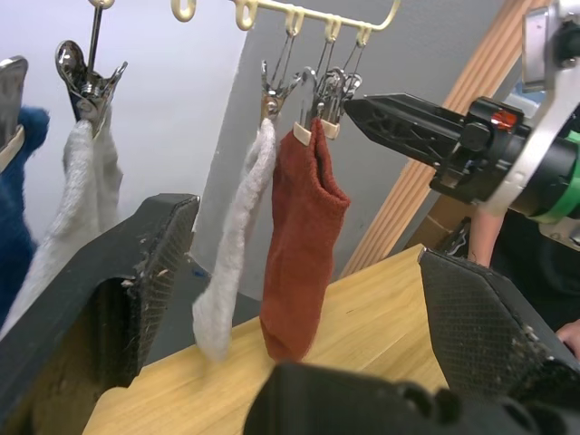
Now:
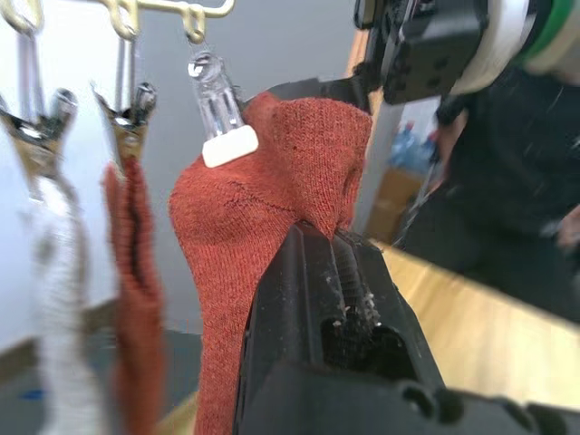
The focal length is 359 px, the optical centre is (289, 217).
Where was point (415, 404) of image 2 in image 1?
on the gripper
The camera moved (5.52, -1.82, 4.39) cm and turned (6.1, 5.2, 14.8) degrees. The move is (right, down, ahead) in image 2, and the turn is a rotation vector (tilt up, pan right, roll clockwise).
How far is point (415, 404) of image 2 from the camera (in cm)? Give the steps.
In image 1: it moves with the camera, so can't triangulate
Depth by eye ≈ 5.1 cm
